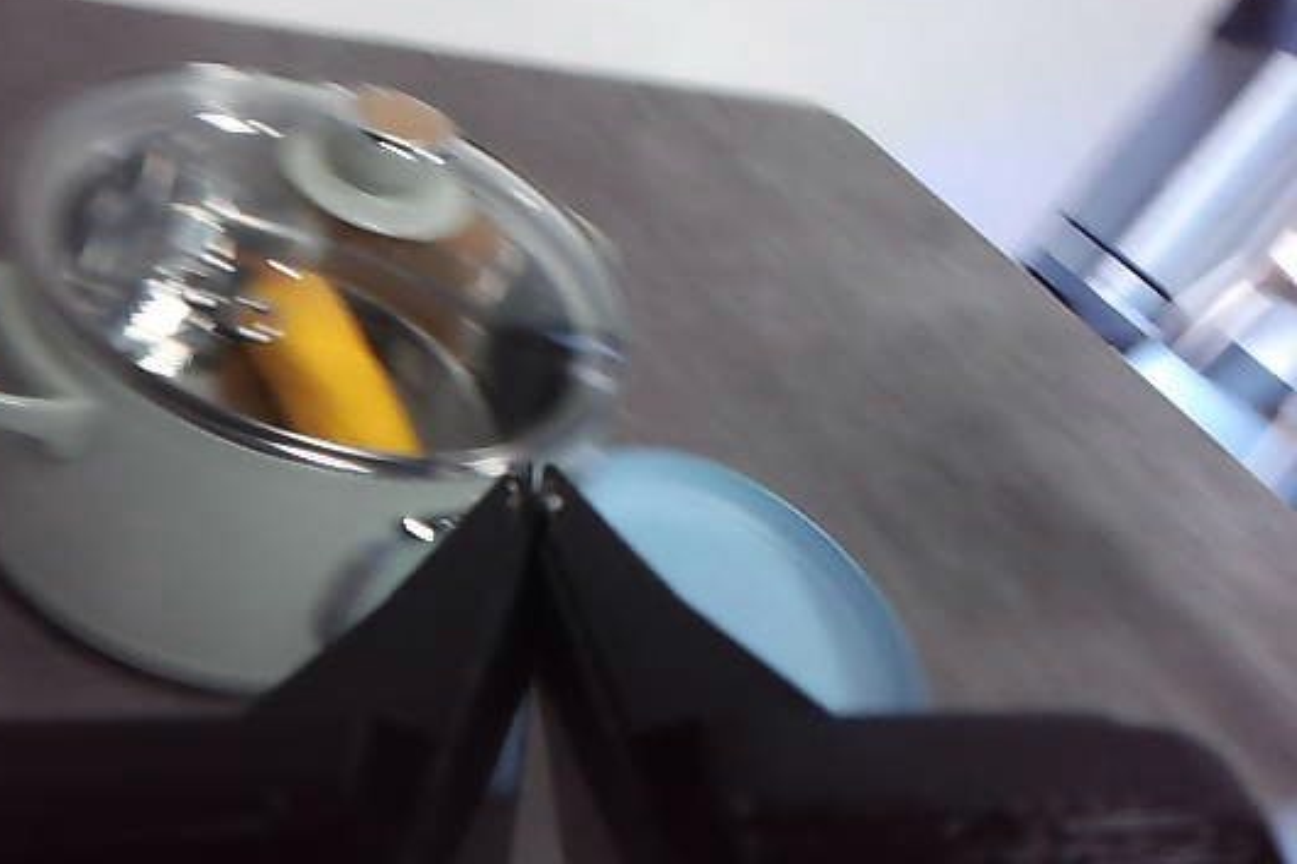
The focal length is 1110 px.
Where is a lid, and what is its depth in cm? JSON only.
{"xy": [282, 265], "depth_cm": 50.0}
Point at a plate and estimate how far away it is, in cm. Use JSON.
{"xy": [745, 559], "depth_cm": 57.1}
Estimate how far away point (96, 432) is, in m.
0.336
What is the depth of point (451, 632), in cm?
9.0
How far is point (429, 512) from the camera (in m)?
0.351
